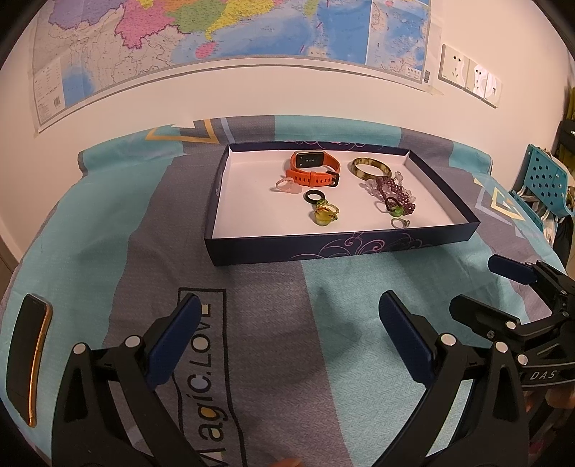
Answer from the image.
The spot at pixel (157,292) and the spot at pixel (178,113): how much farther off is the second one (inches)? Leave out the unit. -> 6.7
In this image, which is closer: the spot at pixel (270,256) or the spot at pixel (357,416)? -> spot at pixel (357,416)
What's the distance to the spot at pixel (226,186) from the camera position (inches)? Leave out the unit. -> 10.1
Between the spot at pixel (283,237) and the spot at pixel (234,361), which is at greater depth? -> spot at pixel (283,237)
